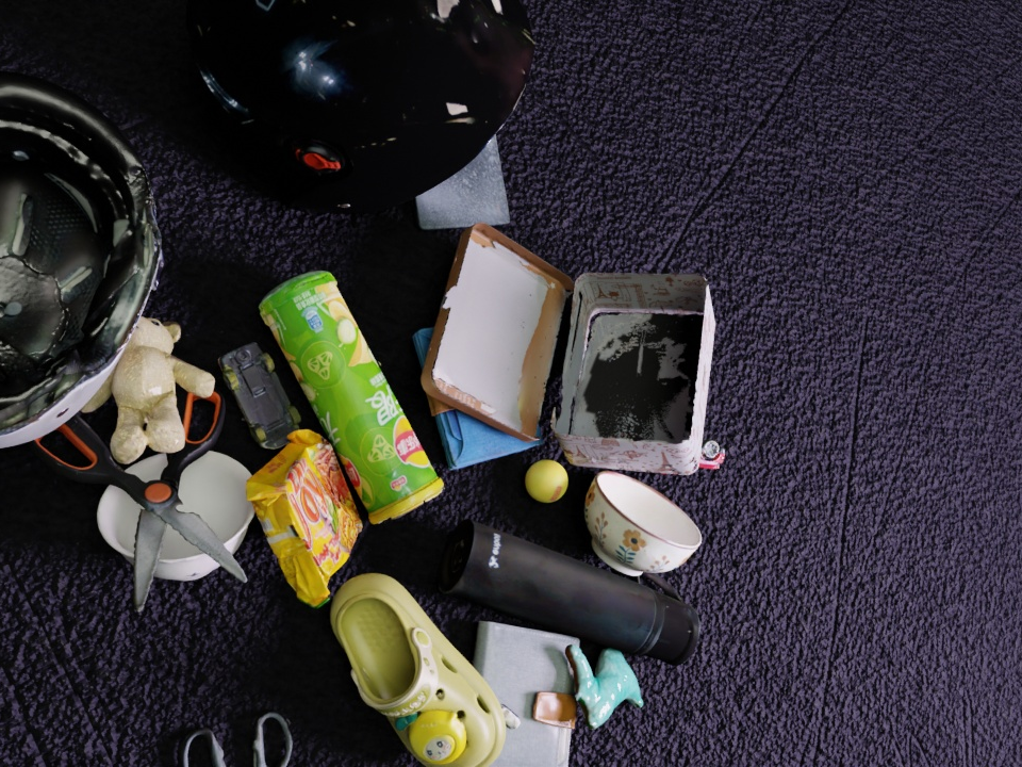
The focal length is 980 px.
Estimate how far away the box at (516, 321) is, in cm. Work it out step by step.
Opposite edges: (422, 381), (721, 451)
Real span across the view ≈ 28.4 cm
Span in the image = sqrt((721 - 422)^2 + (451 - 381)^2) = 307 px
Depth = focal length * real span / span in the image = 980 * 28.4 / 307 = 90.7 cm
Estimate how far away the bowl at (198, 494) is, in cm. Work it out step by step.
Opposite edges: (95, 515), (254, 515)
Real span across the view ≈ 12.4 cm
Span in the image = 254 - 95 = 159 px
Depth = focal length * real span / span in the image = 980 * 12.4 / 159 = 76.4 cm
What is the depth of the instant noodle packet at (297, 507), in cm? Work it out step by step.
Opposite edges: (266, 463), (329, 597)
Real span across the view ≈ 11.8 cm
Span in the image = sqrt((329 - 266)^2 + (597 - 463)^2) = 148 px
Depth = focal length * real span / span in the image = 980 * 11.8 / 148 = 78.1 cm
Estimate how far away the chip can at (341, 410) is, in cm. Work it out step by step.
Opposite edges: (287, 279), (409, 512)
Real span across the view ≈ 22.6 cm
Span in the image = sqrt((409 - 287)^2 + (512 - 279)^2) = 263 px
Depth = focal length * real span / span in the image = 980 * 22.6 / 263 = 84.2 cm
